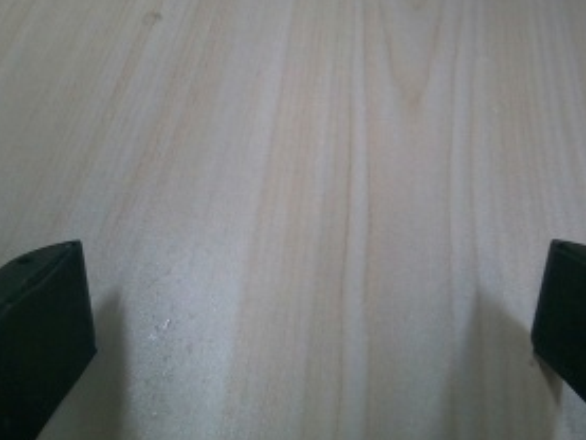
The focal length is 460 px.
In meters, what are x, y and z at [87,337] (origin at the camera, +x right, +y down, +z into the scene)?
(-0.039, 0.022, 0.084)

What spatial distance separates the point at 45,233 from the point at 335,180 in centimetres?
7.1

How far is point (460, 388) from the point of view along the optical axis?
0.311 ft

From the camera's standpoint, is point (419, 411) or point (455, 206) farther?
point (455, 206)

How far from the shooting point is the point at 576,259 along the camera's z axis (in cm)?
7.4

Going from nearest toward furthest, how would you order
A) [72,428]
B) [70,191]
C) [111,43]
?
[72,428] < [70,191] < [111,43]

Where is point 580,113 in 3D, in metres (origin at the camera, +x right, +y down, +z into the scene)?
(0.079, -0.029, 0.131)

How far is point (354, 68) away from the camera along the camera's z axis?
0.14m

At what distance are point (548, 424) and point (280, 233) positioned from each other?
0.221ft

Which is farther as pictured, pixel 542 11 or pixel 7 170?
pixel 542 11

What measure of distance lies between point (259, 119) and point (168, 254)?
0.147 feet

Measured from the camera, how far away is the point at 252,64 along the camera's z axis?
5.27 inches

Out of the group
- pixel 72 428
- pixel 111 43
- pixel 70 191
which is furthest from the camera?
pixel 111 43

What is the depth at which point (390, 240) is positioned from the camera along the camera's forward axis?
0.360 feet

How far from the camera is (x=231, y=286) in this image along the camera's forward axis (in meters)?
0.10

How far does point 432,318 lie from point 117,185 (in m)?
0.08

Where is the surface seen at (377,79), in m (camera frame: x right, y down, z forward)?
(0.024, -0.040, 0.134)

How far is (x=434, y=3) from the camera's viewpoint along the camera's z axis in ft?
0.49

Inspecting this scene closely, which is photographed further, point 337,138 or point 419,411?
point 337,138

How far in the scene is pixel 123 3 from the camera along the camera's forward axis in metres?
0.14

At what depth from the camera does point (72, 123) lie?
120 millimetres

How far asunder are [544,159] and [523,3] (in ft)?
0.20

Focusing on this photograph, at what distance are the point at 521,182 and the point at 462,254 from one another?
2.7 centimetres
